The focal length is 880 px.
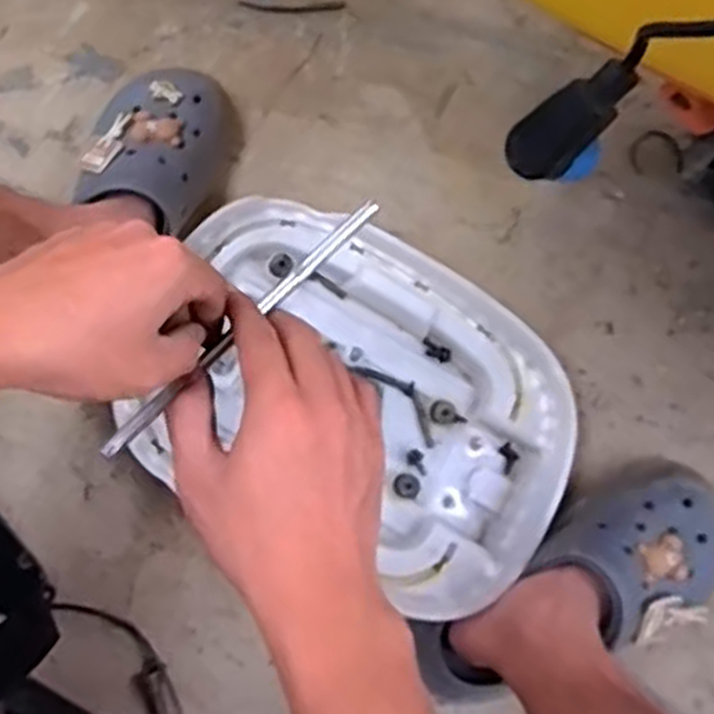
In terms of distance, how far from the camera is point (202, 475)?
1.252 feet

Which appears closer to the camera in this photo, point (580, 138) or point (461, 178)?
point (580, 138)

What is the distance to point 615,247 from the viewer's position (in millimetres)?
828

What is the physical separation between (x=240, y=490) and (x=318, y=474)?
1.29 inches

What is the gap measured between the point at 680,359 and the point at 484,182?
0.228 m

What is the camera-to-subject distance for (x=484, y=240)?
808 mm

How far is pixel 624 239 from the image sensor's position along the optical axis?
0.832 m

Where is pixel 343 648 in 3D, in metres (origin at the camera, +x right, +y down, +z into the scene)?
(-0.007, 0.106, 0.354)

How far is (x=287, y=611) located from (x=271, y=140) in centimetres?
51.8

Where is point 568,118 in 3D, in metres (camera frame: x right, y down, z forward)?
(0.094, -0.108, 0.399)

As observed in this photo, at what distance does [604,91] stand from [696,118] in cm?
26.0

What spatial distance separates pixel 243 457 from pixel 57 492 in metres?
0.404

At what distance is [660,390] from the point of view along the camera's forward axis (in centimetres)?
82.5

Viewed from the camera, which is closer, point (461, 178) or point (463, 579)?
point (463, 579)

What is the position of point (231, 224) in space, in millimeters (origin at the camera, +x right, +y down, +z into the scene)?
(-109, -114, 747)

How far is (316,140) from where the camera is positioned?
2.607 ft

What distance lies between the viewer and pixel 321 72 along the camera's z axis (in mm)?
801

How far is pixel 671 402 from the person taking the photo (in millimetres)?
825

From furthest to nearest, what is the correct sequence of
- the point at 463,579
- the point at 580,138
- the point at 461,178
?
the point at 461,178 → the point at 463,579 → the point at 580,138

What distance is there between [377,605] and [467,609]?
36.8 cm

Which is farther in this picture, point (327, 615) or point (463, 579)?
point (463, 579)

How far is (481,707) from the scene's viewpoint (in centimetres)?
78.3

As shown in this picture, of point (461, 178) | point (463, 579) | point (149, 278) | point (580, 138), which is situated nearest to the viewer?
point (149, 278)
